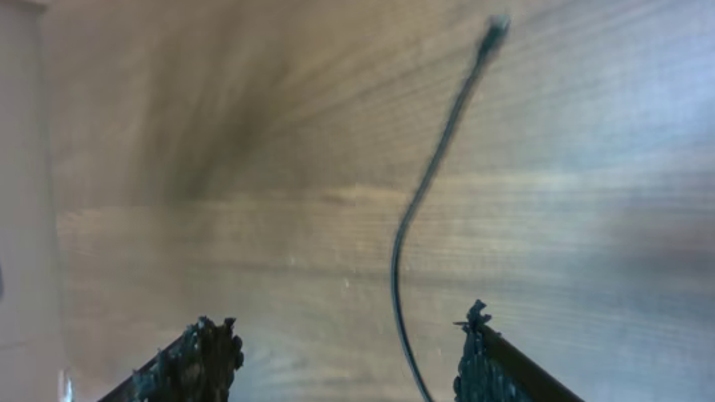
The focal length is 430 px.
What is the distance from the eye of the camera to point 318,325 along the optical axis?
40.9 cm

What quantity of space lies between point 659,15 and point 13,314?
0.99m

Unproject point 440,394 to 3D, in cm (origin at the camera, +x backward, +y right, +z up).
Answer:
(-33.7, 6.4, -14.9)

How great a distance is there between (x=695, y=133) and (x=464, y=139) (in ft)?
0.43

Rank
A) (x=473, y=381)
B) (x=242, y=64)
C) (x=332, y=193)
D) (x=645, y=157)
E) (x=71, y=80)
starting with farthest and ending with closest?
1. (x=71, y=80)
2. (x=242, y=64)
3. (x=332, y=193)
4. (x=645, y=157)
5. (x=473, y=381)

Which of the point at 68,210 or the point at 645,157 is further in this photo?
the point at 68,210

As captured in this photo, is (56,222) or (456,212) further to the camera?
(56,222)

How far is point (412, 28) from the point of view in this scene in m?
0.33

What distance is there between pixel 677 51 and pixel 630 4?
37 millimetres

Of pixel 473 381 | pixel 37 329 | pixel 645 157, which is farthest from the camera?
pixel 37 329

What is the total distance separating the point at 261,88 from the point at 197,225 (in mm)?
193

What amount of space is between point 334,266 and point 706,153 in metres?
0.28

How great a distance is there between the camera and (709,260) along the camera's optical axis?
232mm

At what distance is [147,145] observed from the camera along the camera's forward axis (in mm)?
579

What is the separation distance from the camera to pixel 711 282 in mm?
232

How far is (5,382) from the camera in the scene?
0.75 meters

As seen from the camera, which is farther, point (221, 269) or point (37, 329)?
point (37, 329)

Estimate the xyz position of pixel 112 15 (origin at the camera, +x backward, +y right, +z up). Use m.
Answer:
(-0.618, -0.361, 0.273)

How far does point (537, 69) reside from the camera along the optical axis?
0.28 metres

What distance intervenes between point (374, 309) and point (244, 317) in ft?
0.59

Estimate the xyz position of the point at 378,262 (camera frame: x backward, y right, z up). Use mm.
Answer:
(-362, 18, -51)

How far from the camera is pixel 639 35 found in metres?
0.24

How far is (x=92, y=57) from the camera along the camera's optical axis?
669 millimetres
